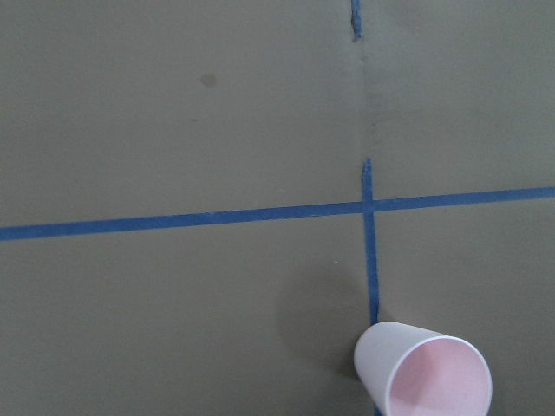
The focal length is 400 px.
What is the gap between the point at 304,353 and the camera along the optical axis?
33.4 centimetres

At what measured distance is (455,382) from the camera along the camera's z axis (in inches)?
11.96

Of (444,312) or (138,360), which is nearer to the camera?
(138,360)

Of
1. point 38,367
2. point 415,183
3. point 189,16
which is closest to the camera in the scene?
point 38,367

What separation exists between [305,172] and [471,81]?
18.1 cm

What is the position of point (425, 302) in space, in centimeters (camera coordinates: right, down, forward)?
(13.0, 8.2, 35.6)

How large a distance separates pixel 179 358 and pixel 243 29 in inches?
10.67

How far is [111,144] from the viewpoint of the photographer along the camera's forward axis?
1.024 ft

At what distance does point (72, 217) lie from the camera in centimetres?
30.5

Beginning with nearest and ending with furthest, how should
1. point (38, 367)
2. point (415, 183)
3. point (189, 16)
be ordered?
1. point (38, 367)
2. point (189, 16)
3. point (415, 183)

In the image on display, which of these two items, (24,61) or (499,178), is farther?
(499,178)

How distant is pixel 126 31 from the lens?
1.042 feet

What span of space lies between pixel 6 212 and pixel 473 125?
395mm

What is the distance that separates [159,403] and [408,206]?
26.0cm

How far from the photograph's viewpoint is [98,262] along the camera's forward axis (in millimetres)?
307

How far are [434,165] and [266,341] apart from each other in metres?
0.213

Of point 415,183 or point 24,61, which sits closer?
point 24,61

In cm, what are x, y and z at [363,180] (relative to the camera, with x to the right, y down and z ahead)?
(7.4, -2.6, 34.9)

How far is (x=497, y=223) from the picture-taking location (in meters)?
0.372

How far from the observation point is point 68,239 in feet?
0.997

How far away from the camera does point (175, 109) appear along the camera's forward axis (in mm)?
322

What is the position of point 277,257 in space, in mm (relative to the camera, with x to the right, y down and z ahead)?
(-1, 39, 333)

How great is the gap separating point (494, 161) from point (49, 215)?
382 mm
